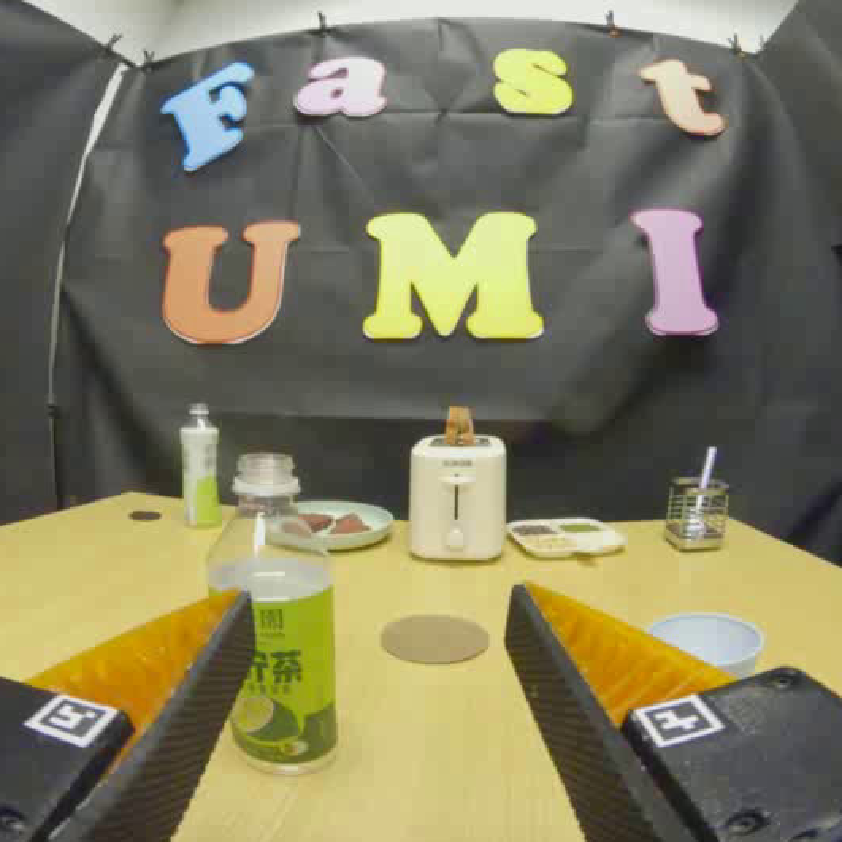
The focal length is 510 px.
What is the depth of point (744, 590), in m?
0.404
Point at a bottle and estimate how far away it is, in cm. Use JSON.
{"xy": [265, 560], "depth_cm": 20.1}
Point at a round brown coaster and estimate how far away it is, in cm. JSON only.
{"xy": [433, 639], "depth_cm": 37.6}
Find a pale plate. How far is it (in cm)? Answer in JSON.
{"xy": [370, 512], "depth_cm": 84.2}
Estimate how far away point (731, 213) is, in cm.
84.6
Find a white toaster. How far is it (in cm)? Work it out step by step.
Location: (455, 470)
Opposite edges: (409, 497), (505, 497)
Size in the image = 505 - 409 = 96 px
Real size ≈ 12.0 cm
Depth = focal length * real size / size in the image = 510 * 12.0 / 96 = 63.8 cm
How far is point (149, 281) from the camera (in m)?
1.034
